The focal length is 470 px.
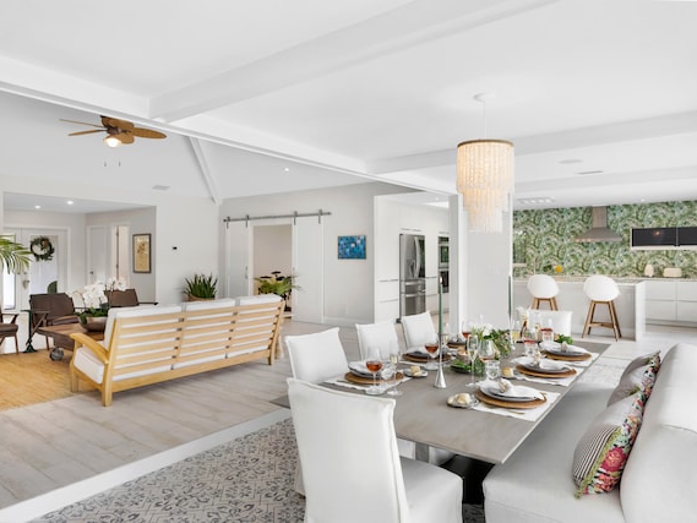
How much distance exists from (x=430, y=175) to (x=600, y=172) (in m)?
2.28

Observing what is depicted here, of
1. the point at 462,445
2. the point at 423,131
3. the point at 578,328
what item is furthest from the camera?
the point at 578,328

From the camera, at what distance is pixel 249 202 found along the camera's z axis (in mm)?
10028

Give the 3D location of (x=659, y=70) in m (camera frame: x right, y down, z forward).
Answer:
(1.98, -1.22, 3.01)

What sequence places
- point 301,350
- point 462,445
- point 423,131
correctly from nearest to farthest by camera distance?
point 462,445 → point 301,350 → point 423,131

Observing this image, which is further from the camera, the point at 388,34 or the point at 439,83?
the point at 439,83

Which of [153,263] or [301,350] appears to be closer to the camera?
[301,350]

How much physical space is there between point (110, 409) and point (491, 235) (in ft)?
19.2

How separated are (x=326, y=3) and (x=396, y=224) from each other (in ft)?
21.9

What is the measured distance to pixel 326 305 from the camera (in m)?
8.91

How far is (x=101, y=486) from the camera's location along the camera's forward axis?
2.70m

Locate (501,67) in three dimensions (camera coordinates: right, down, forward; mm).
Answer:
(962, -1217, 2962)

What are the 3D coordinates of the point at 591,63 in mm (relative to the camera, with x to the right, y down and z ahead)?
(1487, -1217, 2891)

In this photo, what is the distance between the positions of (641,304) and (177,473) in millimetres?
7149

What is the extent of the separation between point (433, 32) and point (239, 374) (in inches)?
158

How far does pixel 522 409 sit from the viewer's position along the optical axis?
2126mm

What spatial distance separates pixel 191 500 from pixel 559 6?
3137 mm

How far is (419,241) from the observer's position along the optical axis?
9.44 metres

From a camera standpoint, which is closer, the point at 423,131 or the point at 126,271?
the point at 423,131

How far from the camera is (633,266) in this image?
953 centimetres

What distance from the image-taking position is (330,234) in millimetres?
8835

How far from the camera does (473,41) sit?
2.59 m

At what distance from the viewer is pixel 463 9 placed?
81.9 inches
